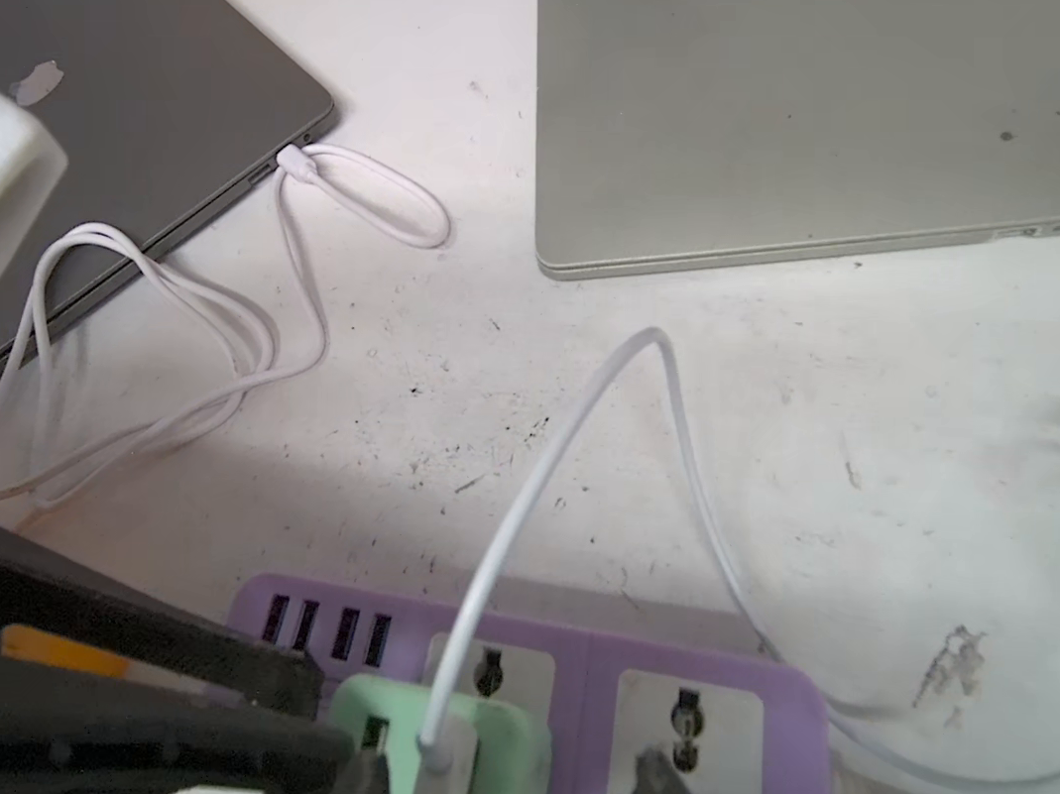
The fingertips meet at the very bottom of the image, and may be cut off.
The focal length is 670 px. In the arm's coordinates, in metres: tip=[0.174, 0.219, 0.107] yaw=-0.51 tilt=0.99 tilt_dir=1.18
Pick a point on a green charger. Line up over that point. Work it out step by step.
Green charger: pixel (374, 713)
Going straight down, the gripper lands at: (535, 792)
Gap right in the picture ≈ -0.030 m
Gap up in the picture ≈ 0.012 m
Picture right, in the arm's axes = (cos(yaw), sin(yaw)) = (cos(-0.51), sin(-0.51)) = (0.873, -0.488)
Picture up, in the arm's axes = (-sin(yaw), cos(yaw)) = (0.488, 0.873)
Move = gap right * picture right + gap up * picture up = -0.030 * (0.873, -0.488) + 0.012 * (0.488, 0.873) = (-0.020, 0.025) m
New position = tip + move = (0.174, 0.219) + (-0.020, 0.025) = (0.154, 0.244) m
Length of the move = sqrt((-0.020)^2 + 0.025^2) = 0.032 m
Lined up before the move (within 0.02 m)? 0.032 >= 0.02, so no
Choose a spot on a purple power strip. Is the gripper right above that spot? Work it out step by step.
Purple power strip: pixel (314, 618)
Going straight down, the gripper lands at: (535, 792)
Gap right in the picture ≈ -0.065 m
Gap up in the picture ≈ 0.040 m
Picture right, in the arm's axes = (cos(yaw), sin(yaw)) = (cos(-0.51), sin(-0.51)) = (0.873, -0.488)
Picture up, in the arm's axes = (-sin(yaw), cos(yaw)) = (0.488, 0.873)
Move = gap right * picture right + gap up * picture up = -0.065 * (0.873, -0.488) + 0.040 * (0.488, 0.873) = (-0.037, 0.067) m
New position = tip + move = (0.174, 0.219) + (-0.037, 0.067) = (0.137, 0.286) m
Length of the move = sqrt((-0.037)^2 + 0.067^2) = 0.077 m
Lined up (within 0.02 m)? 0.077 >= 0.02, so no
